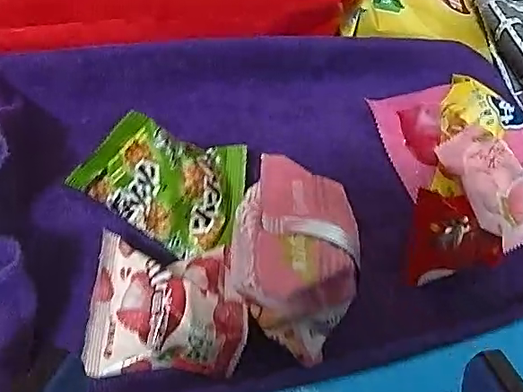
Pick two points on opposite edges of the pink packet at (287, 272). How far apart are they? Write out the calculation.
Actual size ≈ 7.1 cm
Opposite edges: (261, 329), (330, 179)
Size in pixels = √((330 - 261)² + (329 - 179)²) = 165 px
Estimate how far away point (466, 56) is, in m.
0.372
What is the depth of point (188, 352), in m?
0.227
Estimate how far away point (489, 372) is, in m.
0.099
